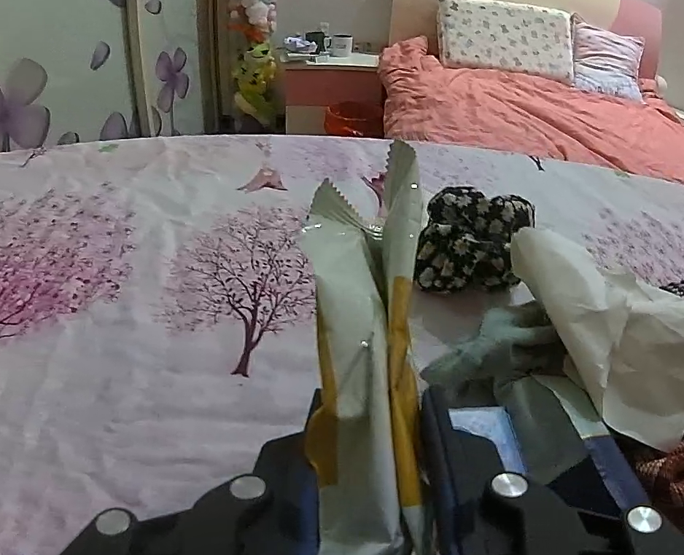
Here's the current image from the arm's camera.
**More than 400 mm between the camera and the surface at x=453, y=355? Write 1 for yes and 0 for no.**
0

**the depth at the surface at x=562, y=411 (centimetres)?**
15.4 cm

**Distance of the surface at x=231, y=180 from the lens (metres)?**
0.348 m

